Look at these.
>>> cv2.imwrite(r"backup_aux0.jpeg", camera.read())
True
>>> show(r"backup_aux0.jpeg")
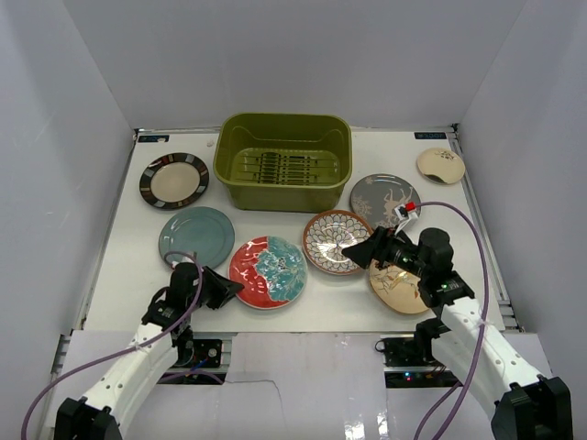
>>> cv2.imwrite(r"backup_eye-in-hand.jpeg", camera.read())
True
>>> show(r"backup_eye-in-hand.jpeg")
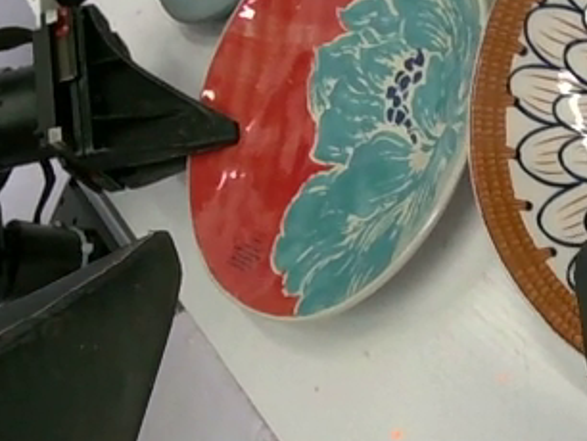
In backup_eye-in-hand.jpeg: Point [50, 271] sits 22.1 inches from the camera.
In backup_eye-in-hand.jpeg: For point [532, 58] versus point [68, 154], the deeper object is point [68, 154].
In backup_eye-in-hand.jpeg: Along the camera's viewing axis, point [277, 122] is 16.9 inches out.
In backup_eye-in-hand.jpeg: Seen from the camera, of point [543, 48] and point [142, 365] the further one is point [543, 48].
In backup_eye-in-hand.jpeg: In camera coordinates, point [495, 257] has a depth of 11.9 inches.
